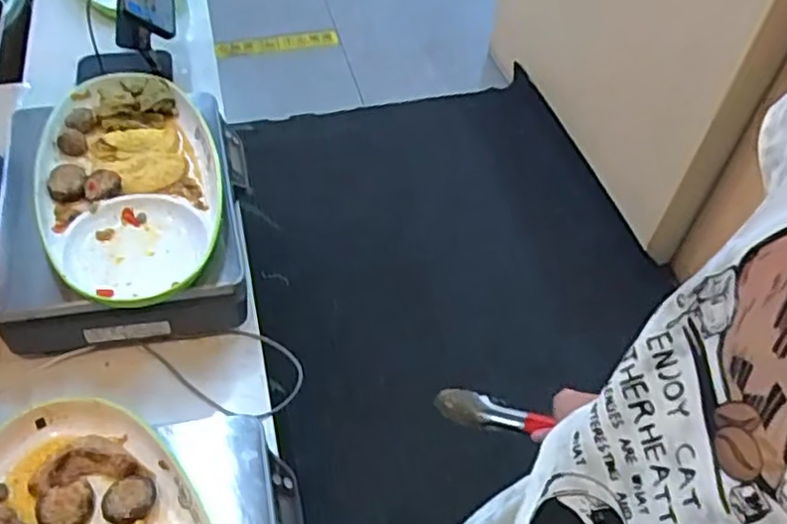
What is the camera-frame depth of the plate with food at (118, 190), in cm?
74.0
